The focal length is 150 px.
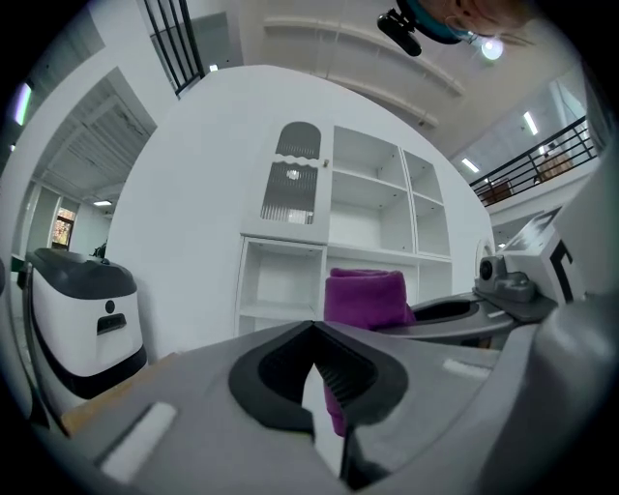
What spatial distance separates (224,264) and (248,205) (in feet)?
1.202

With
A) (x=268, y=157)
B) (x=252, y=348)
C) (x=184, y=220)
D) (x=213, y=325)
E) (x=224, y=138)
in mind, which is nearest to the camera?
(x=252, y=348)

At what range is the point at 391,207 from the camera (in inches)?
28.47

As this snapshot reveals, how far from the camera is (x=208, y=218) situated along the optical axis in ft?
2.247

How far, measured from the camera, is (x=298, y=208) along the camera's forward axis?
1.621 feet

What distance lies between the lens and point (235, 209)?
712 mm

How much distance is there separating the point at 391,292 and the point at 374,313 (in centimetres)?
2.1

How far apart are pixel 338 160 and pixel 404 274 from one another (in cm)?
82.7

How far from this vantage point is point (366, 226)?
79.8 cm

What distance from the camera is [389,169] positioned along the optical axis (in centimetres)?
74.4

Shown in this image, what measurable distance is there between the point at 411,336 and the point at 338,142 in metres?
0.916

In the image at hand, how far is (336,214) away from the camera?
2.572 ft

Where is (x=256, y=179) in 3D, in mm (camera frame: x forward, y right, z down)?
(489, -202, -257)

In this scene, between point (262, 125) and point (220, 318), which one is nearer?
point (220, 318)

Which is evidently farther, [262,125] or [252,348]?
[262,125]

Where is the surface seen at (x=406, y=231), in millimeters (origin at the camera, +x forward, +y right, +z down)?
(601, 437, -81)

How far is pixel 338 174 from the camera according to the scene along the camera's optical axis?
0.572 m

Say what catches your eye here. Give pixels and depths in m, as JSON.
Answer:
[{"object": "cloth", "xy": [366, 298], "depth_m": 0.106}]
